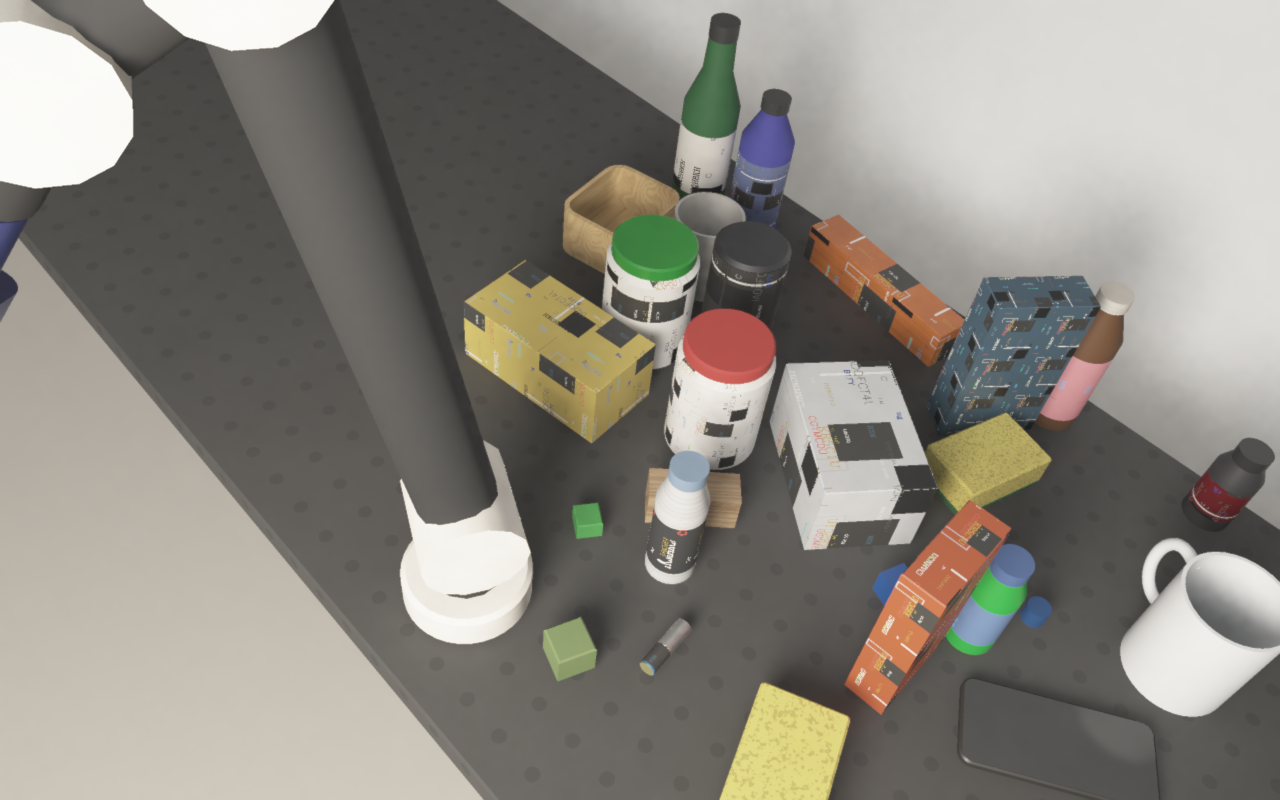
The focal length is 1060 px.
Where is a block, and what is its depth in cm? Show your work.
Pixel: (569, 648)
Opposite edges: (560, 624), (578, 672)
Apparent size = √((578 − 560)² + (672 − 624)²) = 51 px
Real size ≈ 3.8 cm
Distance = focal length × real size / apparent size = 1060 × 3.8 / 51 = 79.0 cm
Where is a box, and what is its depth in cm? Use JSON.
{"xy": [1011, 350], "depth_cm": 92.9}
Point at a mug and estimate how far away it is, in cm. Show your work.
Pixel: (1189, 648)
Opposite edges: (1181, 714), (1227, 553)
Apparent size = √((1227 − 1181)² + (714 − 553)²) = 167 px
Real size ≈ 13.2 cm
Distance = focal length × real size / apparent size = 1060 × 13.2 / 167 = 83.8 cm
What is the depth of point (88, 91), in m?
0.436
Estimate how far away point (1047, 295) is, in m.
0.903
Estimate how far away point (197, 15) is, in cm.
40.8
